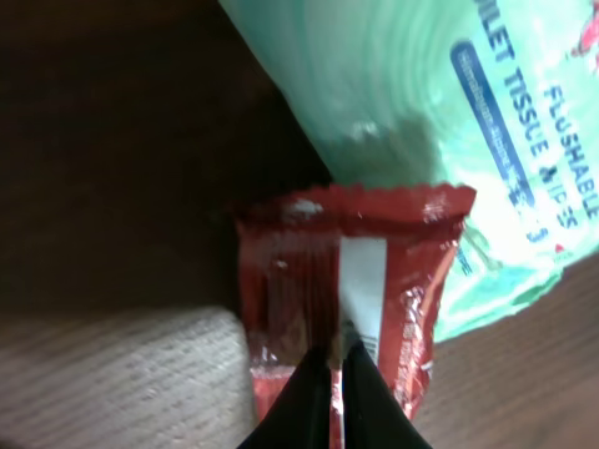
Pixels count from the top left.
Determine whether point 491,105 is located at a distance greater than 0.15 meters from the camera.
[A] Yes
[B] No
B
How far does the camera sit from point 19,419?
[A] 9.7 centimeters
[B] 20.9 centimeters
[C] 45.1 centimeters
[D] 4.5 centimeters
A
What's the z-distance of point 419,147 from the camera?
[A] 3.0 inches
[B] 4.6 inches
A
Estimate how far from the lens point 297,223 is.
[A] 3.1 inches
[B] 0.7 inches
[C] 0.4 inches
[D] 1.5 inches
A
